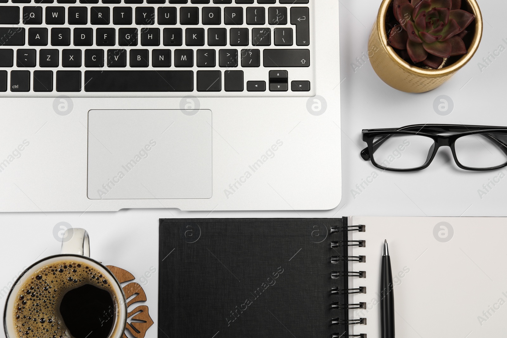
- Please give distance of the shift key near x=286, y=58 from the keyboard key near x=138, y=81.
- Approximately 12.7 centimetres
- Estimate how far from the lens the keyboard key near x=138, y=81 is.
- Approximately 37.2 centimetres
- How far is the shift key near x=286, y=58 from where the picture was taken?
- Approximately 37.3 centimetres
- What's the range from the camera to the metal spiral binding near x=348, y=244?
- Approximately 38.6 centimetres
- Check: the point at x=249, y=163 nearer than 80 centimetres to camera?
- Yes
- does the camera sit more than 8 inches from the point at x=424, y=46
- Yes
